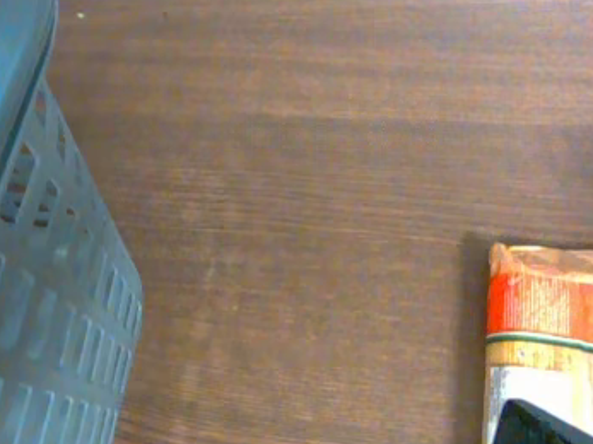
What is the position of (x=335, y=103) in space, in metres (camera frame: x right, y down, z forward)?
(0.031, -0.097, 0.465)

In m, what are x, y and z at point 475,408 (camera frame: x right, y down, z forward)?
(0.112, 0.119, 0.364)

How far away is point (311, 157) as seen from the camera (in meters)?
0.445

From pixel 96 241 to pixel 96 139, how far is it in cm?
22.9

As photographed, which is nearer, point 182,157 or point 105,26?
point 182,157

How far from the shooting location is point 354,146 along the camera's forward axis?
0.448m

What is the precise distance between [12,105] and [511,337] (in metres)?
0.313

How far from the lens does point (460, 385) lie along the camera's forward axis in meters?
0.370

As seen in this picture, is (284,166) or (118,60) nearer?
(284,166)

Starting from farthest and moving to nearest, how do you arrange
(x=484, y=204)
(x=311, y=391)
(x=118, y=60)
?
(x=118, y=60) → (x=484, y=204) → (x=311, y=391)

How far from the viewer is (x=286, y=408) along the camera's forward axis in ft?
1.205

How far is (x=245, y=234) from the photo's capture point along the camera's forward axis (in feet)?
1.380

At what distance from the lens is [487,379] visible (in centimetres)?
35.8

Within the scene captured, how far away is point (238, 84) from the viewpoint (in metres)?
0.479

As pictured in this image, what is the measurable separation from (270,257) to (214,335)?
71mm

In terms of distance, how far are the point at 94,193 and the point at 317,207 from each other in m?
0.204

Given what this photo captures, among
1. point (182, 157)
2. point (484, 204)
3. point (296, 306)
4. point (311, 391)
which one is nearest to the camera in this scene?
point (311, 391)

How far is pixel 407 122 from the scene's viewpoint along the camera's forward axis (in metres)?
0.455

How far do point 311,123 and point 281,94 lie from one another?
1.55 inches

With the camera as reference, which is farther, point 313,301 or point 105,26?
point 105,26

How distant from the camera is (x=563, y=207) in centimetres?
41.9

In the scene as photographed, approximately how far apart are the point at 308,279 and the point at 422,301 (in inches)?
3.14

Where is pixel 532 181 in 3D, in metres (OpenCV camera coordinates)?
(0.170, -0.029, 0.428)
